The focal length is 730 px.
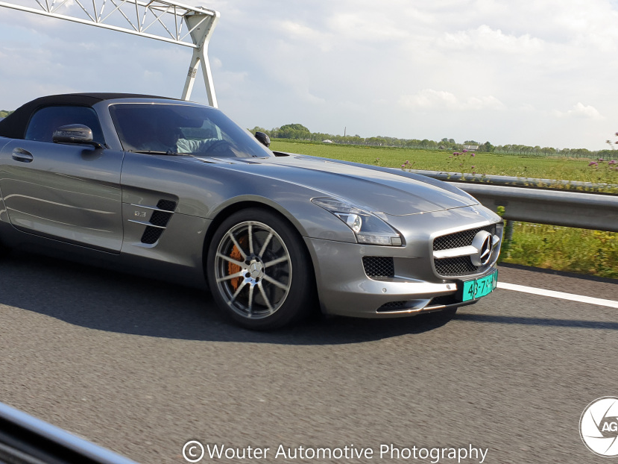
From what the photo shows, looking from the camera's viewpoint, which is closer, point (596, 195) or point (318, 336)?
point (318, 336)

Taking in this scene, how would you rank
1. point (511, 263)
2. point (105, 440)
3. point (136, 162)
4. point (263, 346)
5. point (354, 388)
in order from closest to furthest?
point (105, 440) < point (354, 388) < point (263, 346) < point (136, 162) < point (511, 263)

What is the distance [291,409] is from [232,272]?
146 centimetres

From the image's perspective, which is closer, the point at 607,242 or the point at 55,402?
the point at 55,402

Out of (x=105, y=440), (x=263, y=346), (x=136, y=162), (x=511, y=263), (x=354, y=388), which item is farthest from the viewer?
(x=511, y=263)

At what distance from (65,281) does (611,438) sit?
384cm

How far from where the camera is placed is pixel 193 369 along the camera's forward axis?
3585 mm

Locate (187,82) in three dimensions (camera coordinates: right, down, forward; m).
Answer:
(-5.39, -6.64, 32.68)

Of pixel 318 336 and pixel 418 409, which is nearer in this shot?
pixel 418 409

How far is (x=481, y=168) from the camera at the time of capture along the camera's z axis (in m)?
28.2

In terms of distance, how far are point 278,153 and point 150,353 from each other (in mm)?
2614

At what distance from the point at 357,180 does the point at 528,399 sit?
1.89 m

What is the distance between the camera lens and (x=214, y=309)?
4747 mm

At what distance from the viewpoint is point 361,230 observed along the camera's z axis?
4.03 m

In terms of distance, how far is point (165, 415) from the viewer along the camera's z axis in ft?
9.87

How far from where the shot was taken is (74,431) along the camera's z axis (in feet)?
9.23

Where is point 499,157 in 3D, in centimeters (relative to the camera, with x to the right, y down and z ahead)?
(1722, -676, 6537)

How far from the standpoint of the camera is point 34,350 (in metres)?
3.77

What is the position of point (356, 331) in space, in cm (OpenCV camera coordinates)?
(28, 59, 434)

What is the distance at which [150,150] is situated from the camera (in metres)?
5.04

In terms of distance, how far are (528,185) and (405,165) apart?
125 inches

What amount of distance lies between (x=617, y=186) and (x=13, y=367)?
7971 mm

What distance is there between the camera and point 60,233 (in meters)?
5.15
